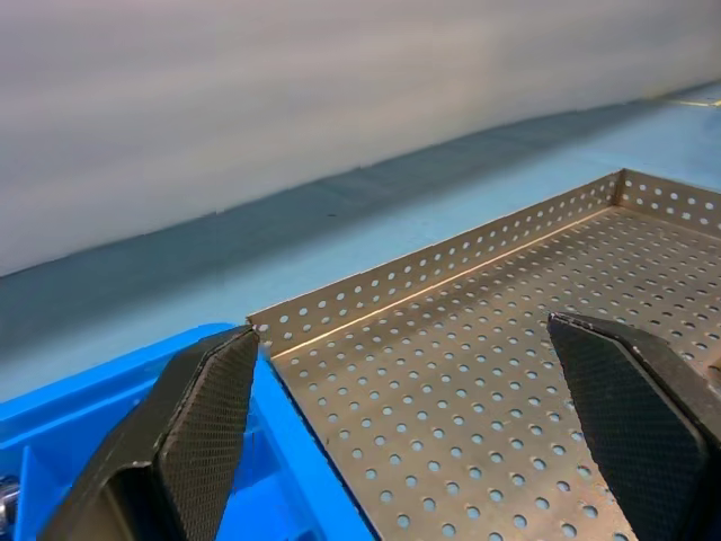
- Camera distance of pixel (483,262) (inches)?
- 15.4in.
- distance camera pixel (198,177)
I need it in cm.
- The depth is 47.6cm.
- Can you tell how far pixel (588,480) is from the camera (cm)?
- Pixel (588,480) sits about 22.2cm away.
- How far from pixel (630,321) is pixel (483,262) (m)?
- About 0.121m apart.
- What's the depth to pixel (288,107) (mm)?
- 495mm, roughly.
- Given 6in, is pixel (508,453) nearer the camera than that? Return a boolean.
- false
